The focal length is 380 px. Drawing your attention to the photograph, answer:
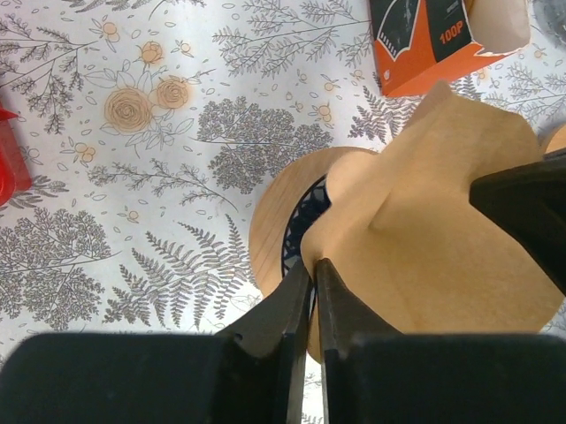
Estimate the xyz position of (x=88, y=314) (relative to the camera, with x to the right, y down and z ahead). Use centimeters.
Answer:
(-17.1, 9.2, 35.2)

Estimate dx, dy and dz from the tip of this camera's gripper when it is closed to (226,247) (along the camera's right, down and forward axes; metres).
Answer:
(-0.065, 0.013, 0.217)

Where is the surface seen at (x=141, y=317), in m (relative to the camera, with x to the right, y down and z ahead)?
(-0.128, 0.096, 0.358)

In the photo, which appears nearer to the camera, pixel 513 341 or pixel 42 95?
pixel 513 341

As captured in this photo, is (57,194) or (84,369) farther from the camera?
(57,194)

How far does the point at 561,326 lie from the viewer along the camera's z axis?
41.4 centimetres

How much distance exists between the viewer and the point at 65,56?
34.3cm

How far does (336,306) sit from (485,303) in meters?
0.09

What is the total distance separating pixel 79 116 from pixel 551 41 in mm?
496

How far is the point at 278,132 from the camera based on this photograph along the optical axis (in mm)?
368

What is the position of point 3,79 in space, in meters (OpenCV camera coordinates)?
(-0.230, -0.110, 0.338)

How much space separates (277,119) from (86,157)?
172 mm

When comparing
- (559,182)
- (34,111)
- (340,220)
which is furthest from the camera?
(34,111)

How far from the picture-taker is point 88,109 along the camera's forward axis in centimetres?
34.7

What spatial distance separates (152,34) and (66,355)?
14.68 inches

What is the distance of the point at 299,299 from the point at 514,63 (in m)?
0.43

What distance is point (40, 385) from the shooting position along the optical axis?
0.107 feet

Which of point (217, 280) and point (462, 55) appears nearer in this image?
point (462, 55)

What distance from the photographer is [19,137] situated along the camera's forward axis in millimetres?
341

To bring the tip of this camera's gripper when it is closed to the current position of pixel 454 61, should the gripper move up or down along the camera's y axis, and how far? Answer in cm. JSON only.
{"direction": "up", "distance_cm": 13.5}

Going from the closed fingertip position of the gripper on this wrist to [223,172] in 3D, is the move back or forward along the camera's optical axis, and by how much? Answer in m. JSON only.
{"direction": "forward", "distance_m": 0.214}

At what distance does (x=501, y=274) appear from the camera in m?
0.15

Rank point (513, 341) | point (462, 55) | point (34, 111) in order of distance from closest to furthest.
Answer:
point (513, 341) < point (462, 55) < point (34, 111)

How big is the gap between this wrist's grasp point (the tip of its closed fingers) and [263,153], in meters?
0.23

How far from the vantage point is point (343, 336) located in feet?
0.24

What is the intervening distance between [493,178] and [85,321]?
1.152ft

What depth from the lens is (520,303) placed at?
0.14m
